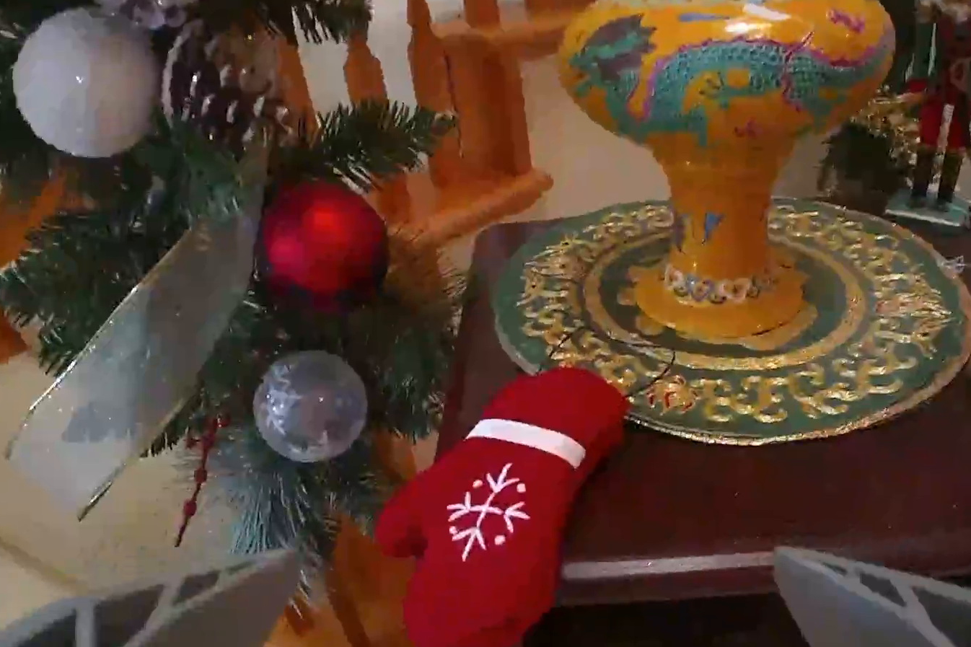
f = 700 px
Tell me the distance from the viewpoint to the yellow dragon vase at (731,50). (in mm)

252

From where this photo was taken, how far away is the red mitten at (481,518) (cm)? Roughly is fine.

24

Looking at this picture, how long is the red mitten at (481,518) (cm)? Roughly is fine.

12

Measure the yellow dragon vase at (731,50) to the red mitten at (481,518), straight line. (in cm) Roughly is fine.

19

